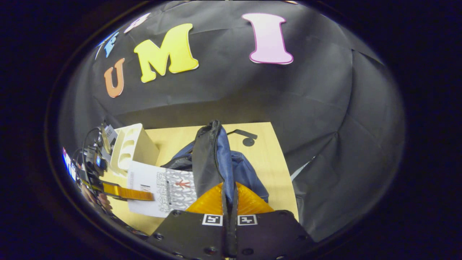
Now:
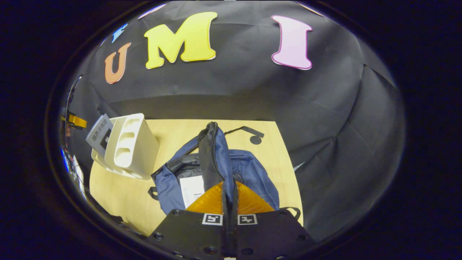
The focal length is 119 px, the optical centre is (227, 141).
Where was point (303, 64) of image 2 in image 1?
[283, 58]
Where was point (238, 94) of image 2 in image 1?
[226, 98]
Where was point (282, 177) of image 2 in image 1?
[275, 179]
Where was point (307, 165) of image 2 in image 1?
[312, 164]
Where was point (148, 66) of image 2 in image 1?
[143, 80]
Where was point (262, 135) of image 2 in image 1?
[255, 136]
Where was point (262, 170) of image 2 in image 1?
[251, 172]
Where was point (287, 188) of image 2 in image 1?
[280, 190]
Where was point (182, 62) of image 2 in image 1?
[171, 74]
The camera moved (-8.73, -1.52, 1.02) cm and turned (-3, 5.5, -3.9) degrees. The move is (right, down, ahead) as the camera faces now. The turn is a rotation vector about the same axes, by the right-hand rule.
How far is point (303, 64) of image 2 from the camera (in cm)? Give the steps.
In image 1: (283, 58)
Lens distortion: too large to triangulate
Estimated depth ≈ 29.5 cm
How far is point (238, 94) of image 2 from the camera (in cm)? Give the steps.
In image 1: (226, 98)
Lens distortion: too large to triangulate
Estimated depth ≈ 49.0 cm
